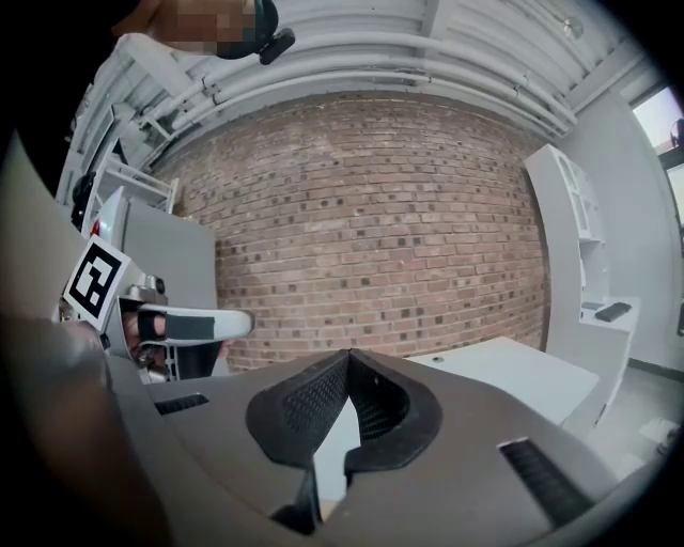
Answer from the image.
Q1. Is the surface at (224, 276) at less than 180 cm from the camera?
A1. Yes

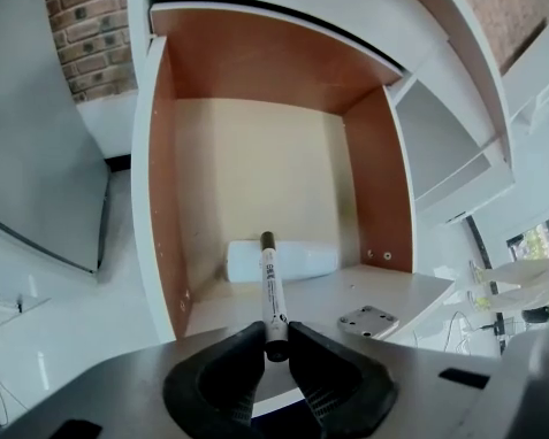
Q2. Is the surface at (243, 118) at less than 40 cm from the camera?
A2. Yes

